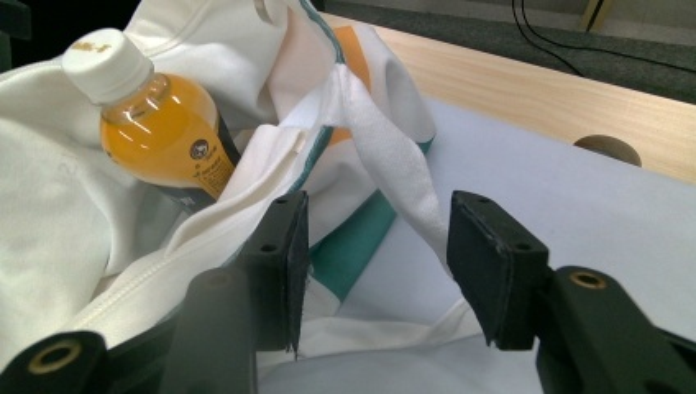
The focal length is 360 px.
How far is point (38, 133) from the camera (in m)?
0.19
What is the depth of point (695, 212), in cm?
23.2
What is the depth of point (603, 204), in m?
0.25
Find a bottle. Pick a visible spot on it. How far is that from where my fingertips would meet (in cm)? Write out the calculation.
Where the fingertips would meet: at (375, 224), depth ≈ 11.2 cm
Bottle: at (164, 135), depth ≈ 17.0 cm
Ahead = object depth − fingertip depth = 17.0 − 11.2 = 5.8 cm
Right of the fingertips ≈ -9.6 cm
Down from the fingertips ≈ -3.8 cm
Distance = √(ahead² + right² + down²) = √(5.8² + (-9.6)² + (-3.8)²) = 11.8 cm
